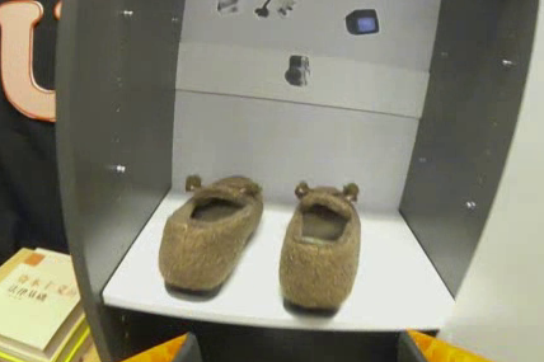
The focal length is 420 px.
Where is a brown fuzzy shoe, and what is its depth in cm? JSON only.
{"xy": [324, 226], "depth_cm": 41.8}
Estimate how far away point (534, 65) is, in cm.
28.2
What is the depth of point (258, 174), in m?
0.637
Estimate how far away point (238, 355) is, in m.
0.517
